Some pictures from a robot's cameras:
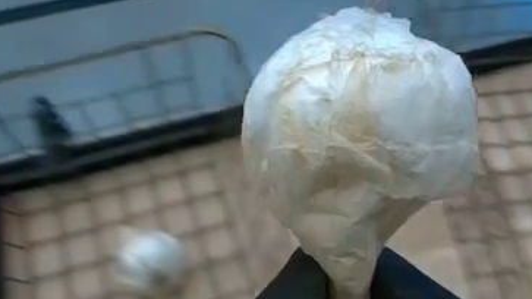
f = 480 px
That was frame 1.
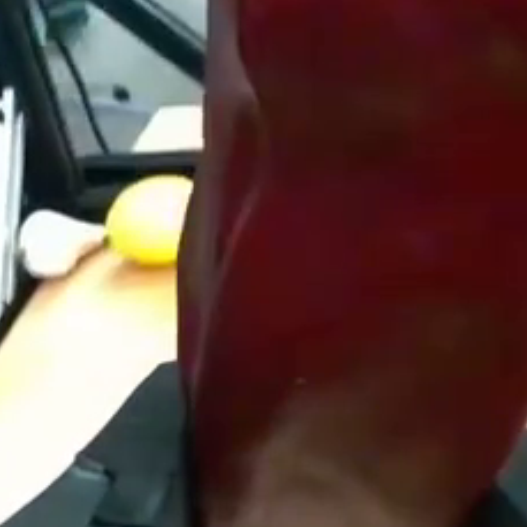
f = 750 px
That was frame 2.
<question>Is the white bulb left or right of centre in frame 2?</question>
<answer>Left.</answer>
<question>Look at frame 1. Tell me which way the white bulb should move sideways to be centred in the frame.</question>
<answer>Right.</answer>
